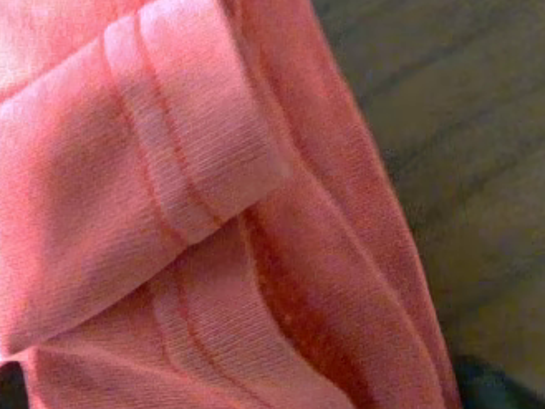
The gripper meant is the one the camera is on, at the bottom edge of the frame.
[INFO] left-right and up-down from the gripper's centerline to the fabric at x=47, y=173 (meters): 0.033 left; 0.038 up
